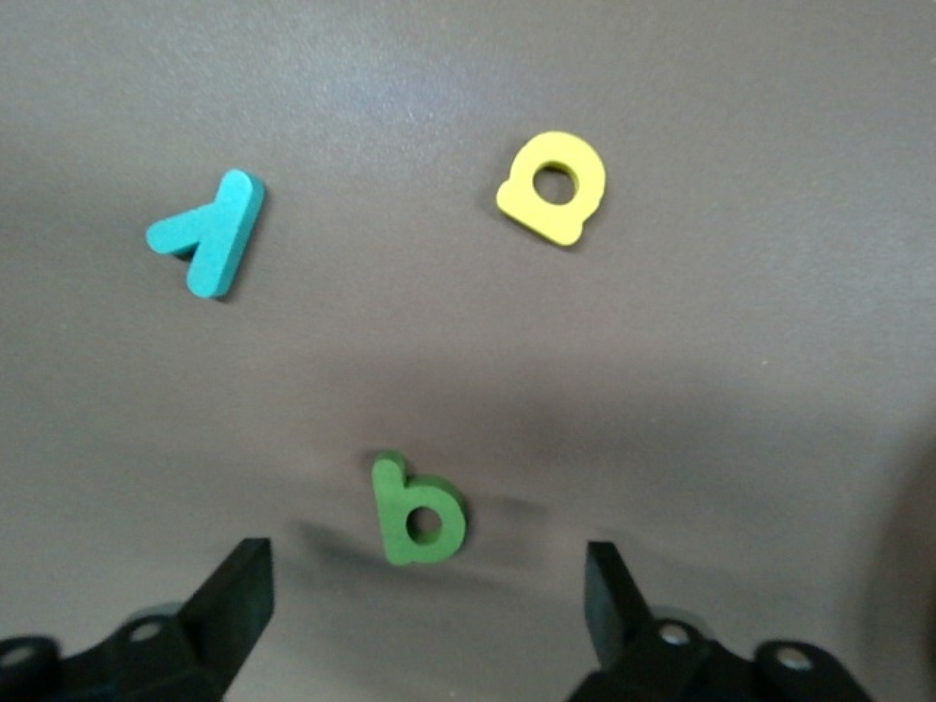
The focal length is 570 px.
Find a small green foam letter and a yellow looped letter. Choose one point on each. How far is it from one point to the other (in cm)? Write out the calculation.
Small green foam letter: at (401, 496), depth ≈ 16.0 cm
Yellow looped letter: at (563, 152), depth ≈ 14.4 cm
Difference across the image ≈ 10.1 cm
Depth difference = 16.0 − 14.4 = 1.6 cm
Distance = √(difference across the image² + depth difference²) = √(10.1² + 1.6²) = 10.2 cm
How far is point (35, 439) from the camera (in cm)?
16.7
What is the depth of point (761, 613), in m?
0.169
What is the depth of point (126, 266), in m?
0.158
